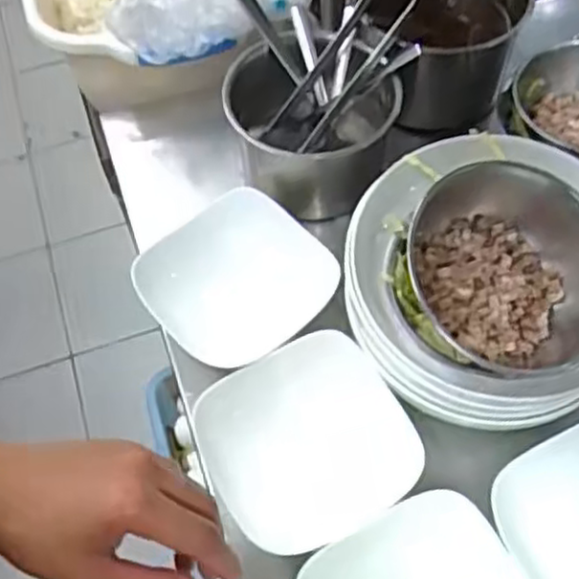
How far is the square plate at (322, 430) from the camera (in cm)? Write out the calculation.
Opposite edges: (218, 502), (392, 392)
Physical size ≈ 15.9 cm
Apparent size = sqrt((392 - 218)^2 + (502 - 392)^2) = 206 px
Focal length ≈ 740 px
Distance from the camera = focal length * physical size / apparent size = 740 * 15.9 / 206 = 57.1 cm
